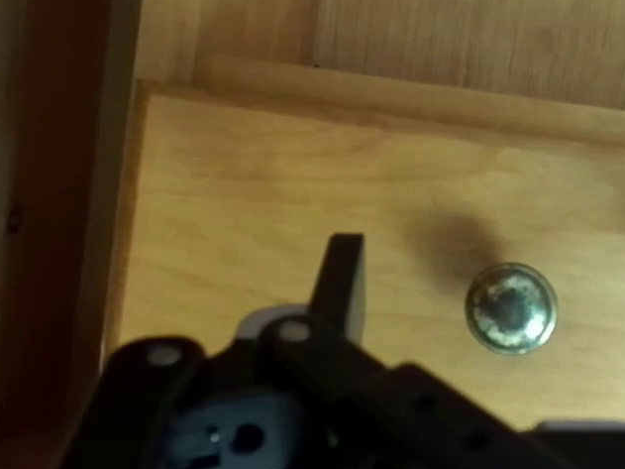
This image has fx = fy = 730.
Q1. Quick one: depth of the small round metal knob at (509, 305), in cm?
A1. roughly 16.3 centimeters

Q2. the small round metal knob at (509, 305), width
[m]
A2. roughly 0.020 meters

